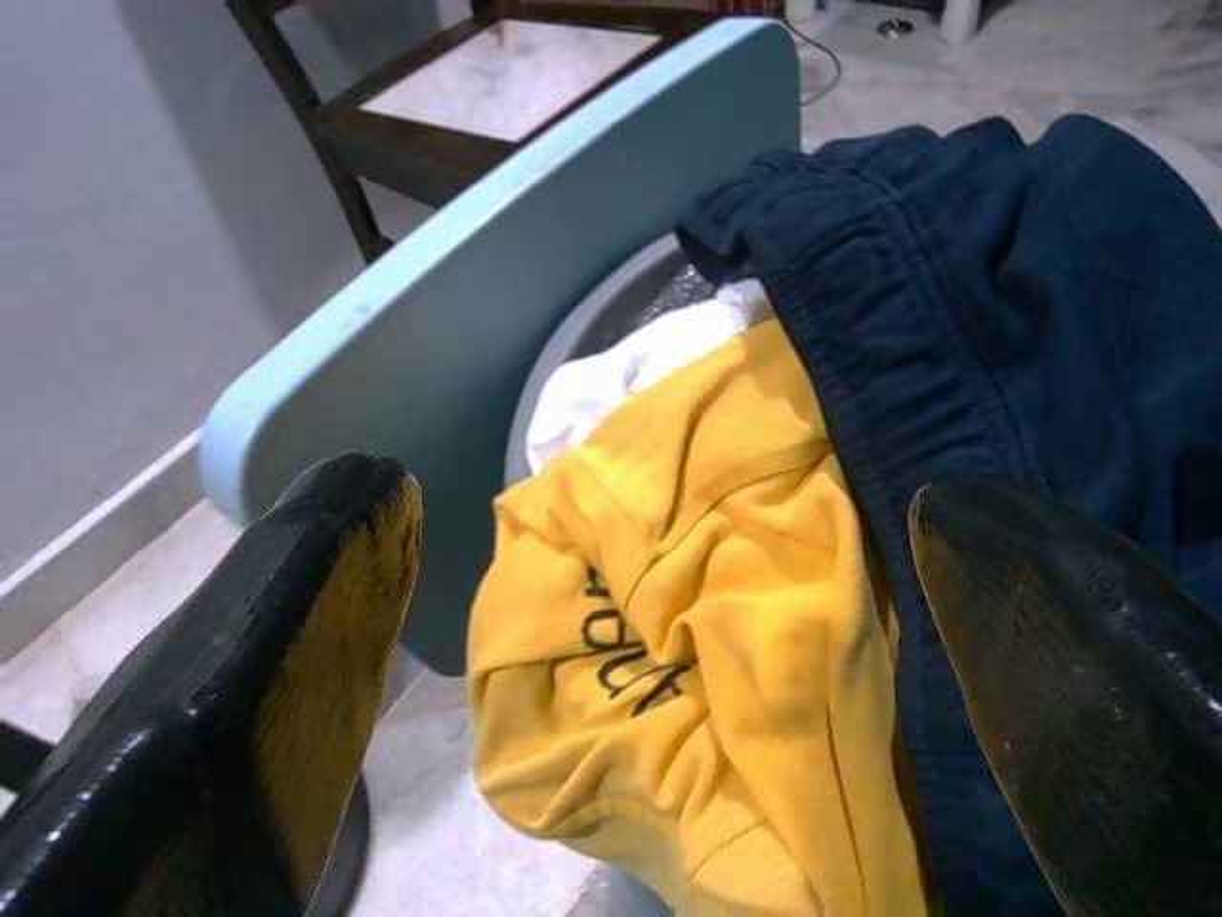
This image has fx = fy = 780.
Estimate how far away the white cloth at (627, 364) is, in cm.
29.7
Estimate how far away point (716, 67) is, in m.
0.390
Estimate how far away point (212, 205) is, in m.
1.021
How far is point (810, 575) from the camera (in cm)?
22.3
